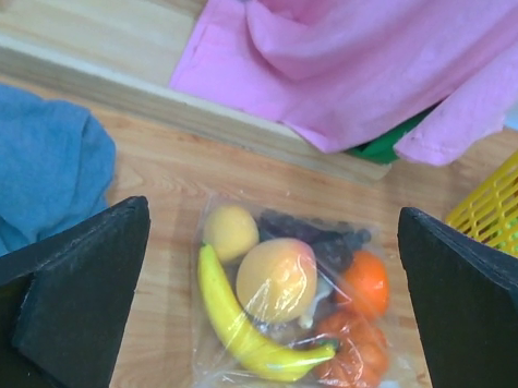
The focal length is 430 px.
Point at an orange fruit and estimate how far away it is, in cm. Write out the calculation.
Pixel: (362, 293)
Edges: (355, 312), (378, 259)
Apparent size = √((378 − 355)² + (312 − 259)²) = 58 px
Actual size ≈ 6.5 cm
Distance from the camera = focal length × actual size / apparent size = 430 × 6.5 / 58 = 48.2 cm
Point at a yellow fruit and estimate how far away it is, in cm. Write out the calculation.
Pixel: (229, 231)
Edges: (212, 246), (250, 213)
Apparent size = √((250 − 212)² + (246 − 213)²) = 50 px
Actual size ≈ 5.3 cm
Distance from the camera = focal length × actual size / apparent size = 430 × 5.3 / 50 = 45.6 cm
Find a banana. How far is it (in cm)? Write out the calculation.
Pixel: (275, 362)
Edges: (198, 283), (307, 371)
Apparent size = √((307 − 198)² + (371 − 283)²) = 140 px
Actual size ≈ 13.2 cm
Distance from the camera = focal length × actual size / apparent size = 430 × 13.2 / 140 = 40.5 cm
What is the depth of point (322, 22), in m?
0.60
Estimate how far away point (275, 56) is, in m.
0.61
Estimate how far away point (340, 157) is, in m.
0.57
